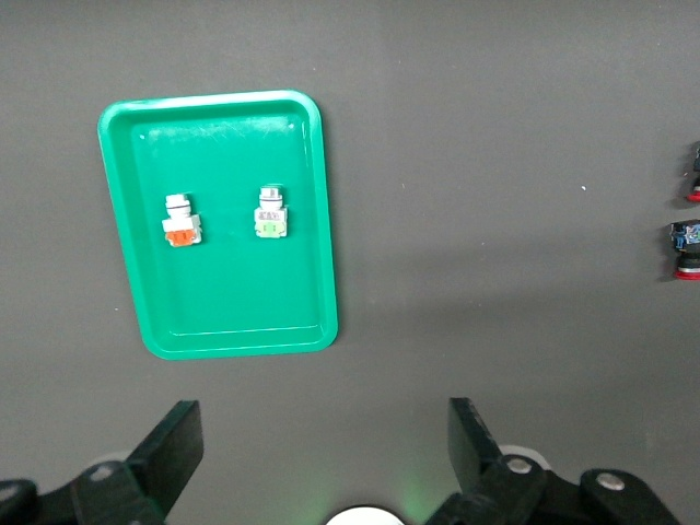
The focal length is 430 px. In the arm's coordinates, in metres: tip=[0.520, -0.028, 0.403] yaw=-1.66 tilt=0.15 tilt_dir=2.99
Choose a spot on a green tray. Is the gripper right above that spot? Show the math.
Green tray: pixel (229, 295)
Where the gripper would land: (348, 241)
Offset right in the picture: about -0.165 m
Offset up in the picture: about -0.072 m
Picture right, in the arm's axes = (cos(yaw), sin(yaw)) = (cos(-1.66), sin(-1.66)) = (-0.089, -0.996)
Picture up, in the arm's axes = (-sin(yaw), cos(yaw)) = (0.996, -0.089)
Move = offset right * picture right + offset up * picture up = -0.165 * (-0.089, -0.996) + (-0.072) * (0.996, -0.089) = (-0.057, 0.171) m
Target = tip + move = (0.520, -0.028) + (-0.057, 0.171) = (0.463, 0.143) m
Length of the move = sqrt((-0.057)^2 + 0.171^2) = 0.180 m
Lined up (within 0.02 m)? 0.180 >= 0.02, so no
